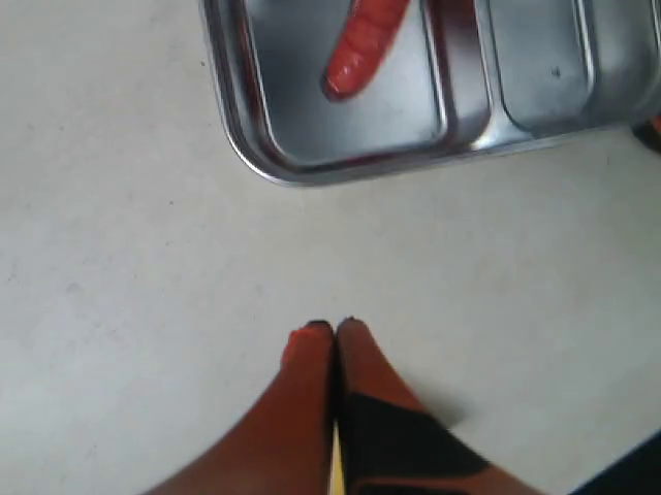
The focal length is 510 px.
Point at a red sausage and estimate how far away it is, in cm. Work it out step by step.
Position in the image: (375, 20)
Opposite edges: (340, 37), (384, 55)
Span in the image = √((384 − 340)² + (55 − 37)²) = 48 px
Actual span ≈ 2.5 cm
Depth = focal length × actual span / span in the image = 510 × 2.5 / 48 = 26.6 cm
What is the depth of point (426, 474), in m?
0.062
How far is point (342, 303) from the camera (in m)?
0.295
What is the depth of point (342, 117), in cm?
29.0
